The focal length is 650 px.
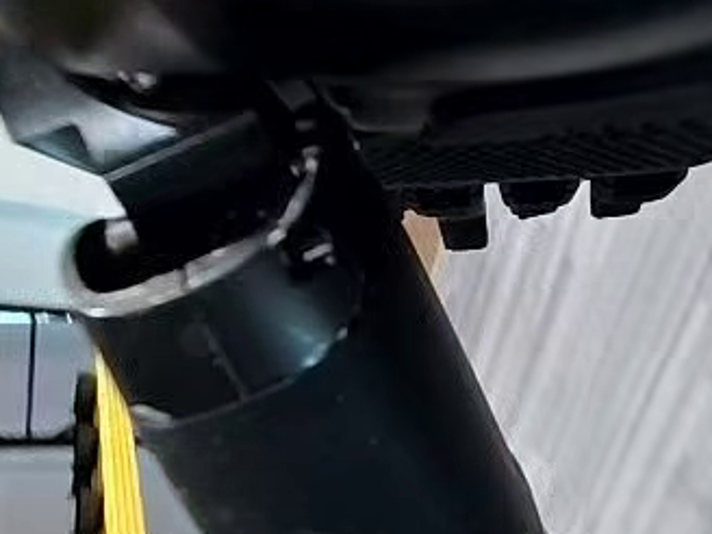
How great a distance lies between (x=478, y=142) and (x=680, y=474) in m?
0.86

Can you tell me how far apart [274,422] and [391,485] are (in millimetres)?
14

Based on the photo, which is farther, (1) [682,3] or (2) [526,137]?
(2) [526,137]

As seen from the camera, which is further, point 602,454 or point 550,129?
point 602,454

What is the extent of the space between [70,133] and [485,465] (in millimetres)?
53

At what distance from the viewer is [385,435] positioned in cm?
6.5

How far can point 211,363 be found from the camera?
0.06m

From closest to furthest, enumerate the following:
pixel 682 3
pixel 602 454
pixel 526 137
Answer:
1. pixel 682 3
2. pixel 526 137
3. pixel 602 454

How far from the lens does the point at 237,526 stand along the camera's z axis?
2.69 inches

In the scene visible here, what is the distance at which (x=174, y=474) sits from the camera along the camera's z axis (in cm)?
6.8

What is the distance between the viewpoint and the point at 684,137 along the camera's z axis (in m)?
0.07

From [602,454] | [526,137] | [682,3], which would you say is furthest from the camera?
[602,454]

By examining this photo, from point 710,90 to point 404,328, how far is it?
0.122ft

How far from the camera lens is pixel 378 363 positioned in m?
0.07

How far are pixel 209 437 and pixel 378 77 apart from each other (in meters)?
0.04

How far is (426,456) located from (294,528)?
16 millimetres

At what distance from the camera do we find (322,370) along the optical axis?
0.206 feet

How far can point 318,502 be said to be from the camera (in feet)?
0.22

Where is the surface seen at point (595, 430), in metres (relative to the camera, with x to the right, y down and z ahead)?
(0.360, 0.246, 0.935)

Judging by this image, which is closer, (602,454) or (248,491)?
(248,491)

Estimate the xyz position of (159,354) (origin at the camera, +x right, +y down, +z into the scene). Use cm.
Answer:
(-1.8, 0.8, 6.3)

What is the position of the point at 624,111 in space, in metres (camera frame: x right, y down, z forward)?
(0.027, -0.015, 0.065)

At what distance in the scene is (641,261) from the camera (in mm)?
900
